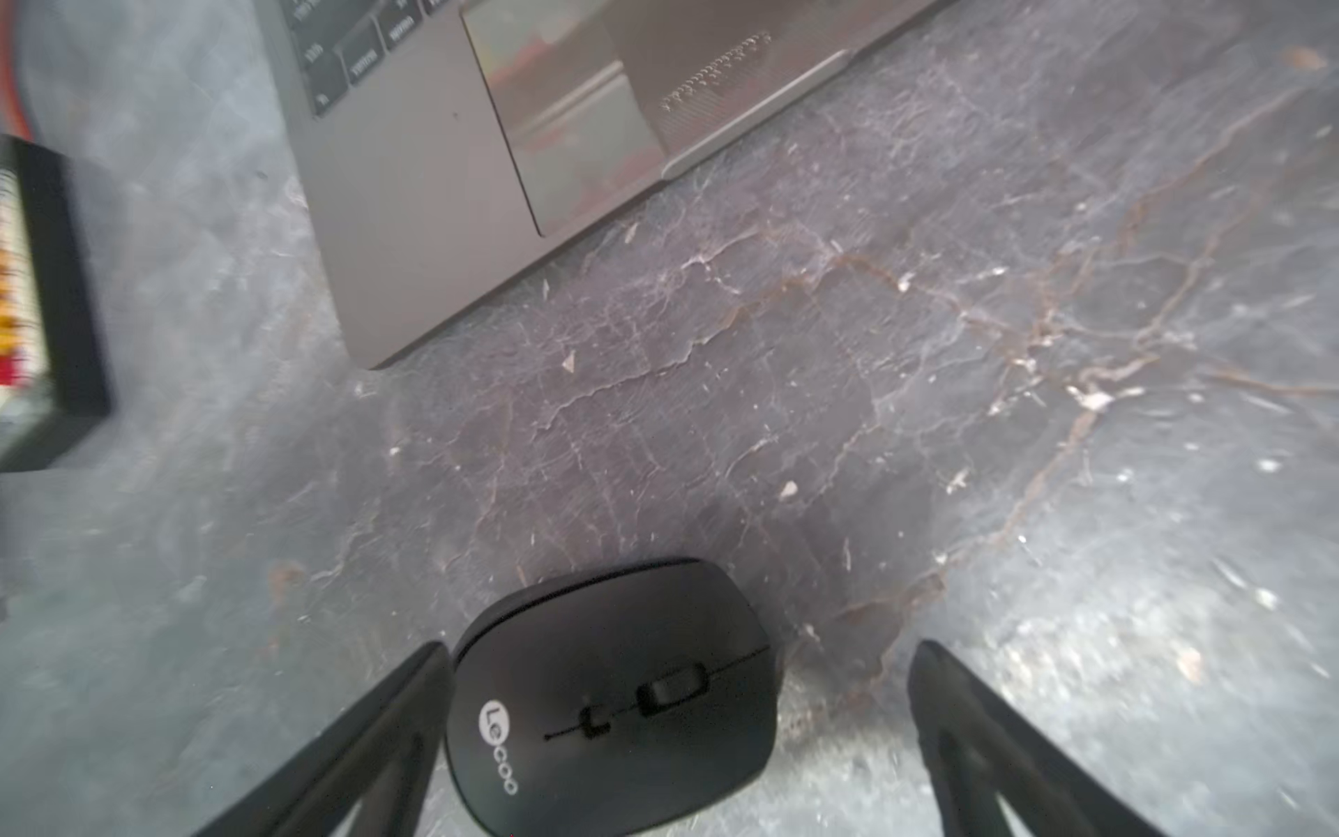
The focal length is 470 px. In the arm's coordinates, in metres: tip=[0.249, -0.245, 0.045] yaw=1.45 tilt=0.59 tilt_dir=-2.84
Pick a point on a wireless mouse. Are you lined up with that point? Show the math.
Wireless mouse: at (616, 702)
Where the gripper would land: (696, 634)
Error right in the picture: about -0.019 m
Error up in the picture: about -0.013 m
Picture right, in the arm's axes = (cos(yaw), sin(yaw)) = (cos(1.45), sin(1.45)) = (0.121, 0.993)
Picture up, in the arm's axes = (-sin(yaw), cos(yaw)) = (-0.993, 0.121)
Move = error right * picture right + error up * picture up = -0.019 * (0.121, 0.993) + (-0.013) * (-0.993, 0.121) = (0.011, -0.020) m
Goal = tip + move = (0.249, -0.245) + (0.011, -0.020) = (0.260, -0.265) m
Length of the move = sqrt(0.011^2 + (-0.020)^2) = 0.023 m
Lined up (within 0.02 m)? 0.023 >= 0.02, so no
